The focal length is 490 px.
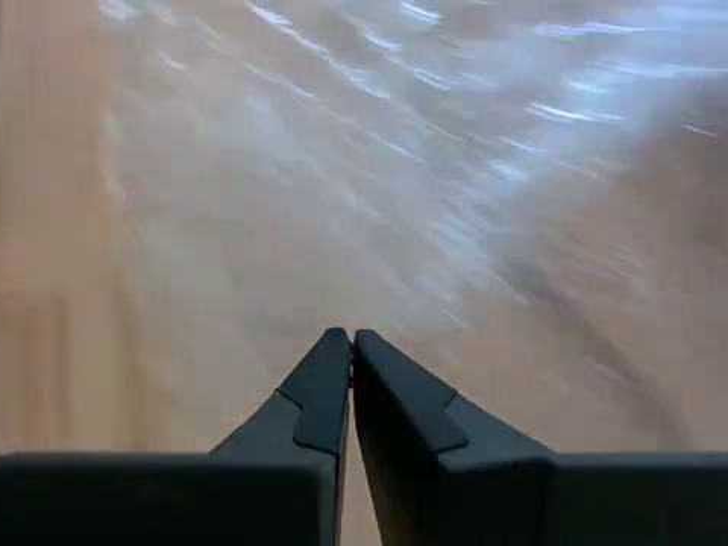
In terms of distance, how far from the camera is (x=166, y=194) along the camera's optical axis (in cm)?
17.0

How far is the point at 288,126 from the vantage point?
0.586ft

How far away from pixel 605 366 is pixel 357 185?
9.5cm

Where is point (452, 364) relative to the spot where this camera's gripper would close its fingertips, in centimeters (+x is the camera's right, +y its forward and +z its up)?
(2.6, 4.1, -0.9)

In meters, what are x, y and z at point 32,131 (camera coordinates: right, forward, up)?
(-0.130, 0.180, 0.056)

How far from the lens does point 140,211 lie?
0.167 meters

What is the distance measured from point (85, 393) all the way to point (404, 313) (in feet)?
0.339

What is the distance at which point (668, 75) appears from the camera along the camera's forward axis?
0.183 meters

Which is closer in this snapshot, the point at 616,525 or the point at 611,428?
the point at 616,525

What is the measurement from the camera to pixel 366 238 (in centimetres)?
16.3

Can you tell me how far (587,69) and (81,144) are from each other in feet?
0.622

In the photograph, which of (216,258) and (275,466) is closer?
(275,466)

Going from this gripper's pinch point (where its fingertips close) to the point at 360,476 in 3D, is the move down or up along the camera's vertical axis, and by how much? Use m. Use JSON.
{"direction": "down", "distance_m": 0.039}

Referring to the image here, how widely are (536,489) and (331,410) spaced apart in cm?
3.4

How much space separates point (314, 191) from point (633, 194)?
104 mm

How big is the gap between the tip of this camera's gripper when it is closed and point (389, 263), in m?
0.056

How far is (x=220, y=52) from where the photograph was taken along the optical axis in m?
0.192

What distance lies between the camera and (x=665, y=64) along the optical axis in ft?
0.604

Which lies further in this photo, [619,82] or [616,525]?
[619,82]

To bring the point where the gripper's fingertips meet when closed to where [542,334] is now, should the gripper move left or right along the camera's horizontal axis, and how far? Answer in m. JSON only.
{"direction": "right", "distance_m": 0.053}

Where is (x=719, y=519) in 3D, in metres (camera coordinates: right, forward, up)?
(0.027, 0.040, -0.019)

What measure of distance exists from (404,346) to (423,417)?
0.085m

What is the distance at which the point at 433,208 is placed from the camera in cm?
16.7

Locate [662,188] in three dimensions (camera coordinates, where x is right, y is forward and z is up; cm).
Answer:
(9.6, 16.8, 2.7)

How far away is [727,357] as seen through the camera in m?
0.150
